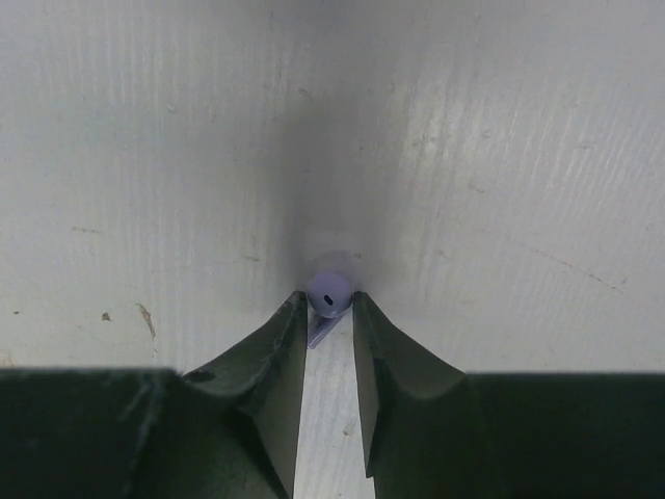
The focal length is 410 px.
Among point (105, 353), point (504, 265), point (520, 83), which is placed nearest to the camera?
point (520, 83)

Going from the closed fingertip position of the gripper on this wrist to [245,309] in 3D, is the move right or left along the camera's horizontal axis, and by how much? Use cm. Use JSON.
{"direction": "left", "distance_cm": 3.2}

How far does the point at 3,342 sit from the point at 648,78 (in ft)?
0.818

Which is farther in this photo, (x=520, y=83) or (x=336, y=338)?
(x=336, y=338)

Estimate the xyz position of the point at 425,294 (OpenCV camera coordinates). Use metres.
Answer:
(0.034, 0.016, 0.151)

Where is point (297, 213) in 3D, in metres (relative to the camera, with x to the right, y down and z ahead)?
(-0.012, -0.013, 0.138)

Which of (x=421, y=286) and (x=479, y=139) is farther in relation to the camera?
(x=421, y=286)

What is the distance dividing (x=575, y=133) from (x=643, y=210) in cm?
3.9

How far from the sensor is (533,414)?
32mm

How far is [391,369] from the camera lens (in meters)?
0.078

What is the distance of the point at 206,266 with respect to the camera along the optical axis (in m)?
0.148

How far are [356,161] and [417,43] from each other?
3.8cm

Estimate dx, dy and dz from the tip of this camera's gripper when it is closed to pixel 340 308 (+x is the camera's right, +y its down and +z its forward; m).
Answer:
(0.004, 0.003, 0.003)

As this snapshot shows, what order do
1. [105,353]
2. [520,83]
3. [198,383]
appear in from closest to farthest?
[198,383] → [520,83] → [105,353]

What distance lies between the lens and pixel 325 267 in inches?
5.79

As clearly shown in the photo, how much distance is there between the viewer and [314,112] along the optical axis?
4.91 inches

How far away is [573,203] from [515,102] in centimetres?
4.1

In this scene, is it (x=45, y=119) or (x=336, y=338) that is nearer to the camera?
(x=45, y=119)

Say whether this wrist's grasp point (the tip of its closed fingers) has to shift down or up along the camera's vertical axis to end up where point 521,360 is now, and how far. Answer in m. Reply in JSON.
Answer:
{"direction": "down", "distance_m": 0.026}

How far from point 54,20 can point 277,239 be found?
91mm

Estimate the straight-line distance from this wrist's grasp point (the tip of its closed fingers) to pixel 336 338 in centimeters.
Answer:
2.0

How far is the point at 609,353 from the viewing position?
0.529 feet

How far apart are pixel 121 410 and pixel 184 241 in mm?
119

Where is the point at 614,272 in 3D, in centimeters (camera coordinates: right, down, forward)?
(10.2, 0.7, 14.6)

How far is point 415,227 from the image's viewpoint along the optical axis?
0.459ft

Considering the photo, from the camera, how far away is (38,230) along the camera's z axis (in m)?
0.143

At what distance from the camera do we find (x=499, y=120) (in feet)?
0.408
